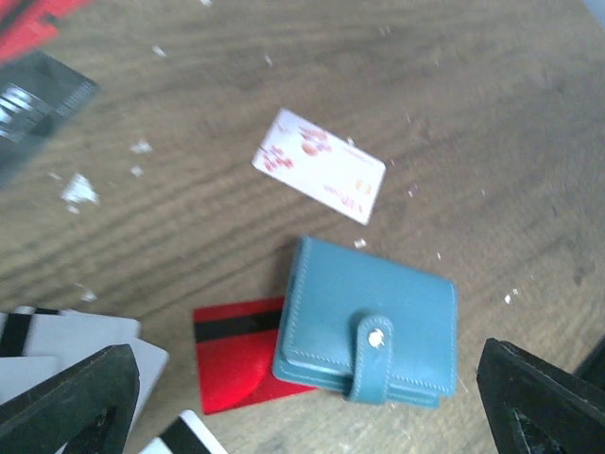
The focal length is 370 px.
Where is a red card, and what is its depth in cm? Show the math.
Position in the image: (236, 335)
Opposite edges: (236, 303), (259, 402)
Size in the image = √((259 − 236)² + (402 − 303)²) = 102 px
Actual size ≈ 5.3 cm
Depth = focal length × actual size ÷ size in the image = 370 × 5.3 ÷ 102 = 19.2 cm
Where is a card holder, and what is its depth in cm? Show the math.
Position in the image: (369, 322)
Opposite edges: (352, 400), (393, 262)
Size in the image = √((393 − 352)² + (400 − 262)²) = 144 px
Actual size ≈ 8.2 cm
Depth = focal length × actual size ÷ size in the image = 370 × 8.2 ÷ 144 = 21.1 cm
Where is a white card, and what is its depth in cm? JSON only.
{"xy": [22, 374], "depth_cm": 16.3}
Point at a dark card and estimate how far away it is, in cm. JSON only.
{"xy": [43, 92], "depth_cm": 21.2}
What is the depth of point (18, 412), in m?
0.06
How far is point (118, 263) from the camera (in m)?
0.19
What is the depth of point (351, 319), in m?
0.20
